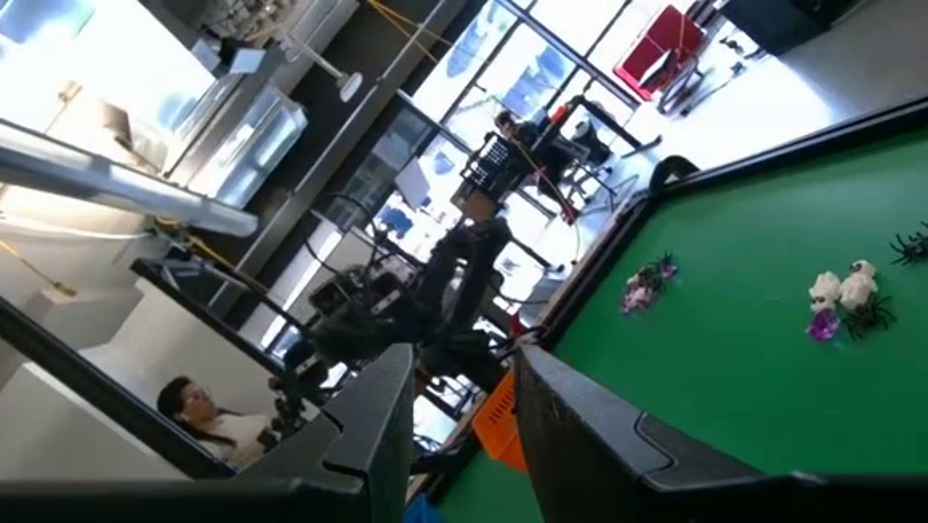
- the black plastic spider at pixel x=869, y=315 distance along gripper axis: 7.7in
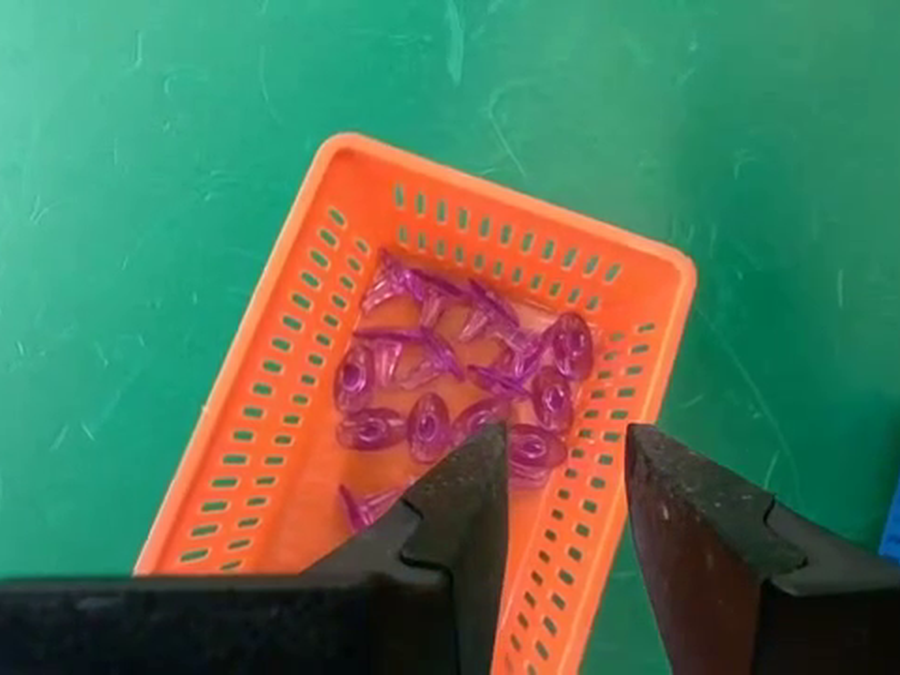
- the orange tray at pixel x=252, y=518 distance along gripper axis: 2.6in
